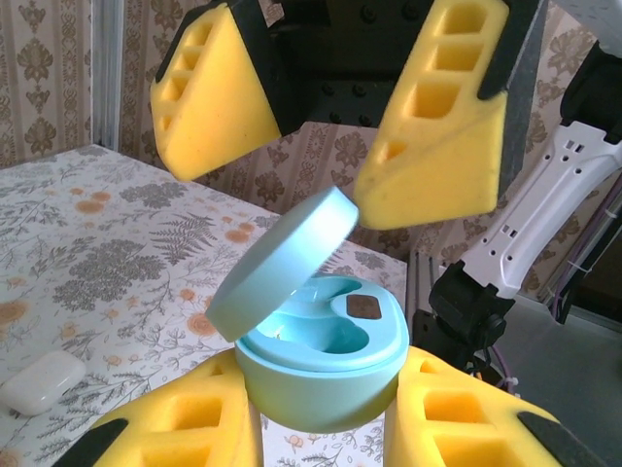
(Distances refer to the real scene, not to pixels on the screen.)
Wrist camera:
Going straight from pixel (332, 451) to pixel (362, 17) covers 14.8 in.
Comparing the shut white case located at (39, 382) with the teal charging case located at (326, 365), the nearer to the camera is the teal charging case.
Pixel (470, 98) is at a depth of 3.2 in.
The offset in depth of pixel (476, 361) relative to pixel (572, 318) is -8.1 in.
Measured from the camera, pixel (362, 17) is 5.3 in away.
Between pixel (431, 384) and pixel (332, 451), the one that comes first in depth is pixel (431, 384).
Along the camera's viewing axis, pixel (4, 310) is 15.7 in out.
